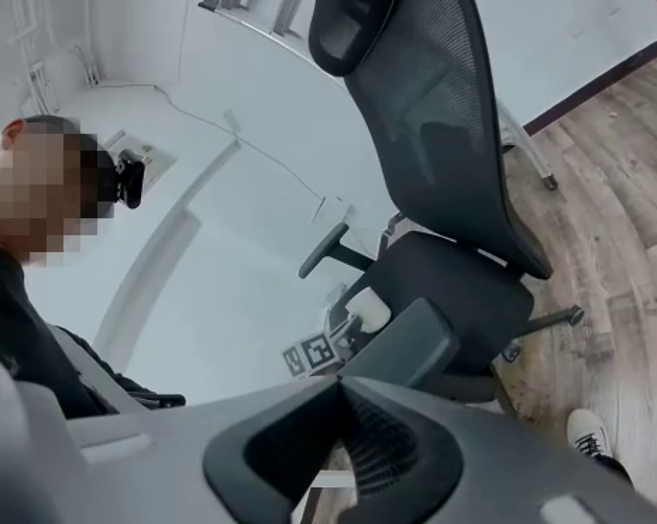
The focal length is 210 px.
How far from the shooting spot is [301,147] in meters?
1.351

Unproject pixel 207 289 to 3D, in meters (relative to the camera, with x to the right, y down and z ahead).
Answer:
(-0.684, 0.151, 1.123)

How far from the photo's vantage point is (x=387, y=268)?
642mm

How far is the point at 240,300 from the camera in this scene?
1.188m

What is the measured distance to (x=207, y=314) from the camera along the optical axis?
1079 mm

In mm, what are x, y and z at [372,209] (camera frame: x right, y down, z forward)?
(348, -420, 1638)

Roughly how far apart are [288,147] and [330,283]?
0.994 meters

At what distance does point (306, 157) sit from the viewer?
1.398 metres

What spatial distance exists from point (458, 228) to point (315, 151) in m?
1.228

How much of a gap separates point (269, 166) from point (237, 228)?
20.73 inches

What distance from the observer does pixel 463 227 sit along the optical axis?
14.70 inches

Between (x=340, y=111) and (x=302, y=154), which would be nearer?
(x=340, y=111)

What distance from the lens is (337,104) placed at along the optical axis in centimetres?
107.9

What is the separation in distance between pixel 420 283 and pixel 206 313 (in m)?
1.098

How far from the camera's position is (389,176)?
0.567 metres

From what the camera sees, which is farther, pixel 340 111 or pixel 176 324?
pixel 340 111

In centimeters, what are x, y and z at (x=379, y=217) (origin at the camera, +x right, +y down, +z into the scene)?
(41.9, -36.7, 170.1)

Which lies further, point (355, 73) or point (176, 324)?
point (176, 324)

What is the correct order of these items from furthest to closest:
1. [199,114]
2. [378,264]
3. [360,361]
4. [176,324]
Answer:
[199,114] > [176,324] > [378,264] > [360,361]

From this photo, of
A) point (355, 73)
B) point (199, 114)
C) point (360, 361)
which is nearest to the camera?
point (360, 361)

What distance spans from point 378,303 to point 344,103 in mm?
1156

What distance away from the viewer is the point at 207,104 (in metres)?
1.212

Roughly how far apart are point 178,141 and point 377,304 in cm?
158.3
